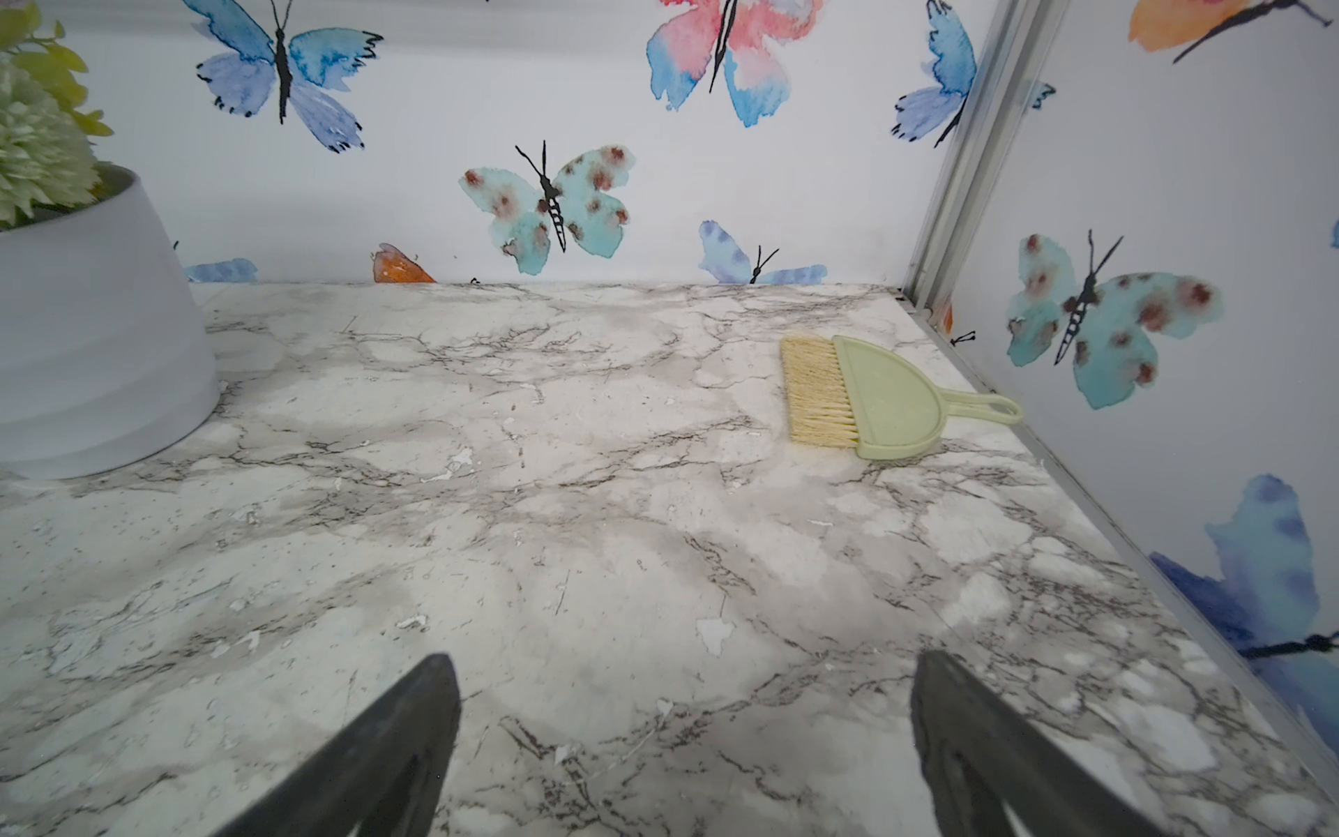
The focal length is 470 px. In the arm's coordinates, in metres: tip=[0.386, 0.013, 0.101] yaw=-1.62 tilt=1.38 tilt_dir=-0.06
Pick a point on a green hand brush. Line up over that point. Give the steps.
Green hand brush: at (868, 399)
Spot straight below the gripper: (659, 827)
Gap right in the image ≈ 0.133 m
Gap up in the image ≈ 0.213 m
Image right, in the arm's axes = (cos(yaw), sin(yaw)) = (cos(-1.62), sin(-1.62)) = (-0.049, -0.999)
Image up, in the arm's axes = (-sin(yaw), cos(yaw)) = (0.999, -0.049)
Move = gap right × image right + gap up × image up = 0.133 × (-0.049, -0.999) + 0.213 × (0.999, -0.049) = (0.206, -0.143) m
Target = tip + move = (0.386, 0.013) + (0.206, -0.143) = (0.592, -0.130) m
Distance to move = √(0.206² + (-0.143)²) = 0.251 m
Lined up before moving (within 0.02 m)? 0.251 ≥ 0.02, so no
